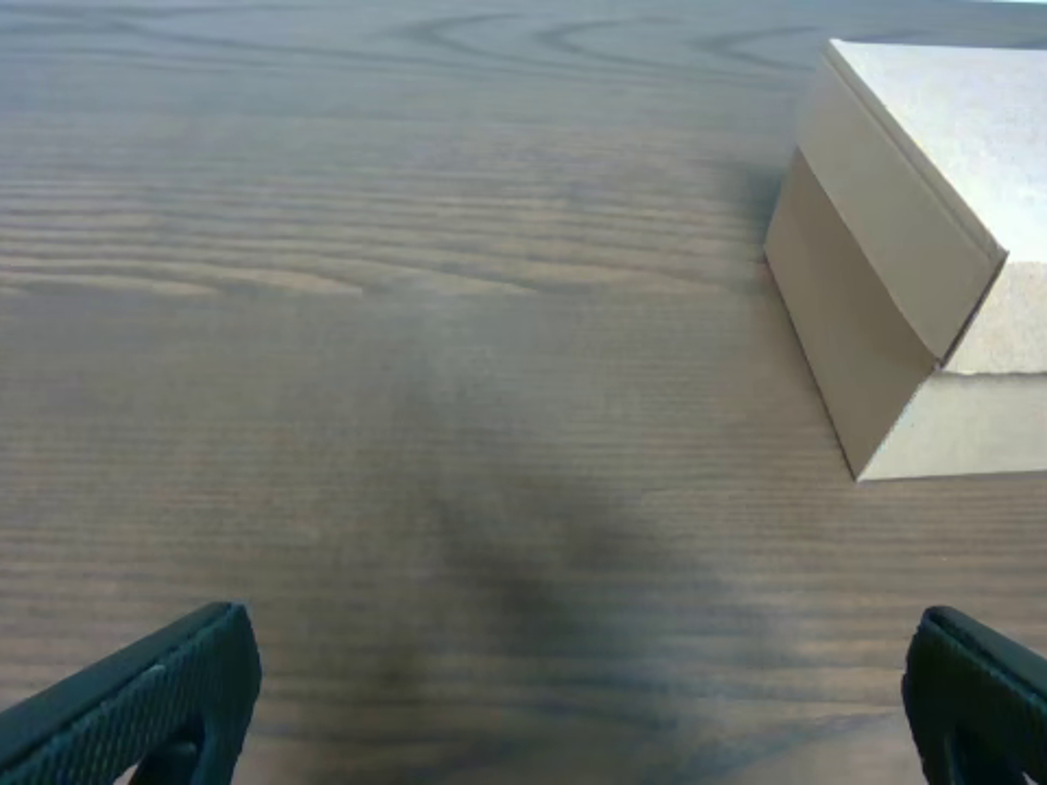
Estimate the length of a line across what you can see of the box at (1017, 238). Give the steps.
True size ≈ 15.8 cm
Opposite edges: (1017, 51), (1017, 469)
Apparent size = 469 - 51 = 418 px
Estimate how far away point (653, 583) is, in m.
0.23
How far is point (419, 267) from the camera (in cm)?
31.8
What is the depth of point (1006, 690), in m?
0.07
